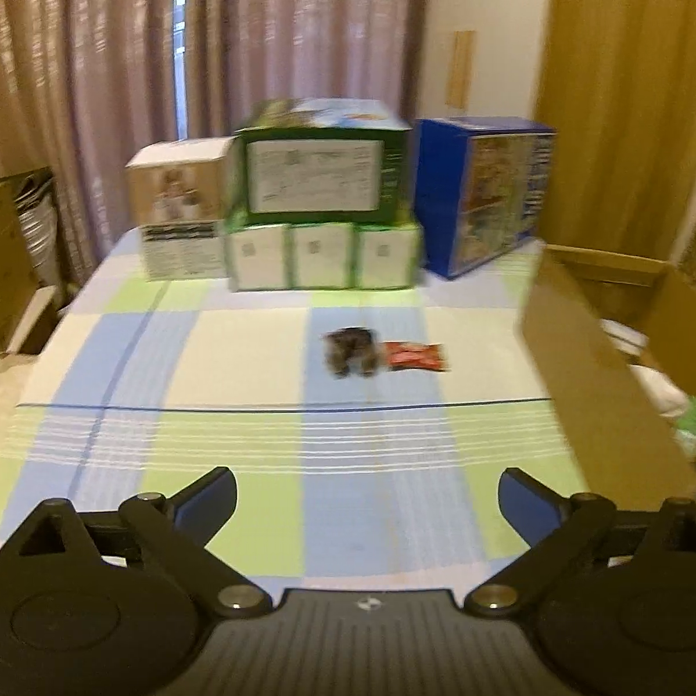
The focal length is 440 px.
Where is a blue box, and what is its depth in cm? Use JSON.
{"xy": [485, 190], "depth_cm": 56.9}
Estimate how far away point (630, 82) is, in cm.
60.3
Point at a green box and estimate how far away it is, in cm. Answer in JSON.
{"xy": [316, 167], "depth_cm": 47.8}
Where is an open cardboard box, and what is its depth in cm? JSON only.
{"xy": [613, 370], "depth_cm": 32.7}
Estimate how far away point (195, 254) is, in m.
0.565
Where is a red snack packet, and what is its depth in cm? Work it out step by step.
Pixel: (416, 356)
Endpoints: (384, 356), (445, 357)
Size in the image = sqrt((445 - 384)**2 + (357 - 356)**2) = 61 px
True size ~ 7.2 cm
Depth = focal length * true size / size in the image = 440 * 7.2 / 61 = 51.9 cm
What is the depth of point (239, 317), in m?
0.532
